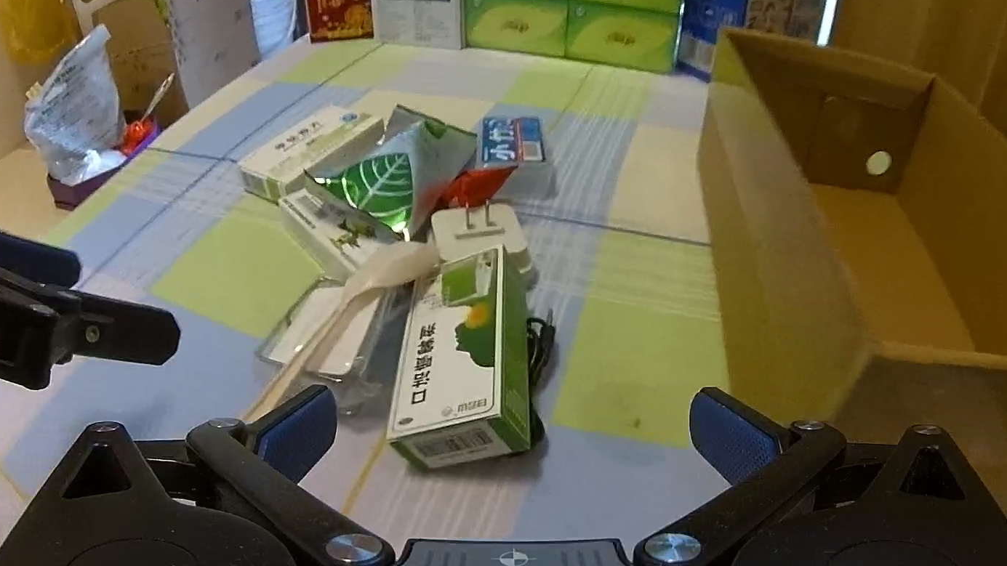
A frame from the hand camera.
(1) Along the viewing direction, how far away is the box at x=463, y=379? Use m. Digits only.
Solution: 0.233
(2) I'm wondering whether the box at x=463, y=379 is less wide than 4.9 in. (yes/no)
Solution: Yes
